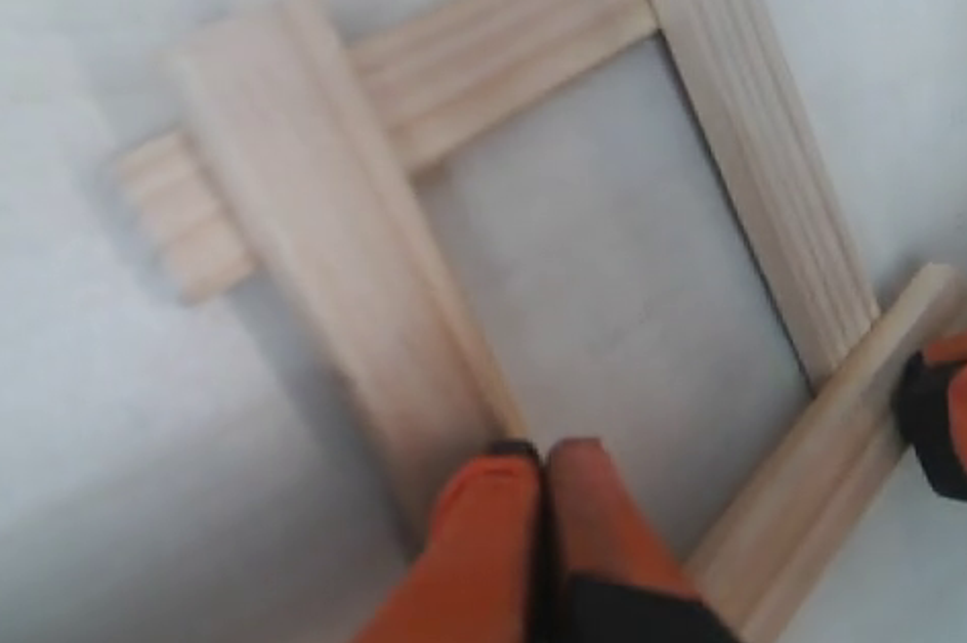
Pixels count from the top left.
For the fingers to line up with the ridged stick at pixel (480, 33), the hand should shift 0.9 cm to the left.
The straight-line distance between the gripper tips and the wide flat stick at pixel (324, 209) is 4.4 cm.
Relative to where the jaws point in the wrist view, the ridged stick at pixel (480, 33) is 5.2 cm up.
